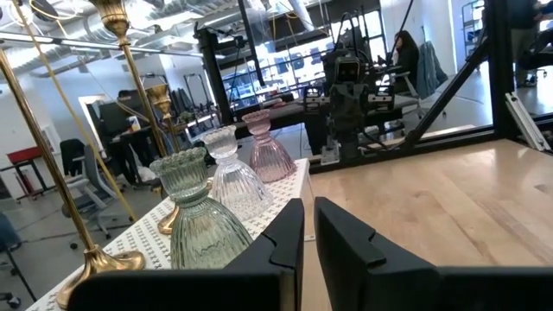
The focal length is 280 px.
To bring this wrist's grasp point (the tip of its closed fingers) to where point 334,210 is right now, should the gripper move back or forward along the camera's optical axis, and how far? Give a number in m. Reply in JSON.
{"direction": "back", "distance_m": 0.019}

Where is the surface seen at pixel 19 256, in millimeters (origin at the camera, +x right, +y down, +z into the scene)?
(-2955, 1114, 3161)

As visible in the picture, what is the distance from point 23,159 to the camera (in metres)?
5.259

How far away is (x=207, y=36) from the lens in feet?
3.687

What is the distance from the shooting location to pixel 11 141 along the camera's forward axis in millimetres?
5110

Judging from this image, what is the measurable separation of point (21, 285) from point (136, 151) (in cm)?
257.8

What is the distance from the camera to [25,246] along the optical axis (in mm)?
3438

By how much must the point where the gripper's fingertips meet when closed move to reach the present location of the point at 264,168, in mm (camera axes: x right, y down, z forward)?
(-28, -7, 252)

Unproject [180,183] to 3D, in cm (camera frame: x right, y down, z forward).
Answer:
(-6.4, 1.6, 18.1)

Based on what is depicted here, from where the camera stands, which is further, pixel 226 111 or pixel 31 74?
pixel 31 74

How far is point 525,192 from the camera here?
1.424ft

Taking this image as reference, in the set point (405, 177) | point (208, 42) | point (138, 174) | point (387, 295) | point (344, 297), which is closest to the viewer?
point (387, 295)

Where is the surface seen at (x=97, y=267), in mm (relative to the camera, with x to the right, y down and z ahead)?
(-149, 90, 227)

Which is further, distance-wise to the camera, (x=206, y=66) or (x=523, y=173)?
(x=206, y=66)

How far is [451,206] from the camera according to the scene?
0.454m

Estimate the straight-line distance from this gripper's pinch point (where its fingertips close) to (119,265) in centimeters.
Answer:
20.7

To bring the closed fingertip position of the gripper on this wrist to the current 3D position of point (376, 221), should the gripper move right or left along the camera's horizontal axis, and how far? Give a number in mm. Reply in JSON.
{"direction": "right", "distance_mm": 153}

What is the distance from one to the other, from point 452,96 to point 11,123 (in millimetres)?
6938

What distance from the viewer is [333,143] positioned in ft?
2.952

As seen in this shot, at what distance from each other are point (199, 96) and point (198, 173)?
5.676 meters

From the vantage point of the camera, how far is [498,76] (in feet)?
2.076

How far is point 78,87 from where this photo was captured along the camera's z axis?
492.2 cm

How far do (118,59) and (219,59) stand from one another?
200.78 inches

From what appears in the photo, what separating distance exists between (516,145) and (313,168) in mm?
460

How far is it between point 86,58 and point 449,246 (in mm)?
6065

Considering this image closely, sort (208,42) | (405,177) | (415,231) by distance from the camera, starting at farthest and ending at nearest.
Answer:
(208,42) → (405,177) → (415,231)

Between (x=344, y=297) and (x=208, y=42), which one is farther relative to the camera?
(x=208, y=42)
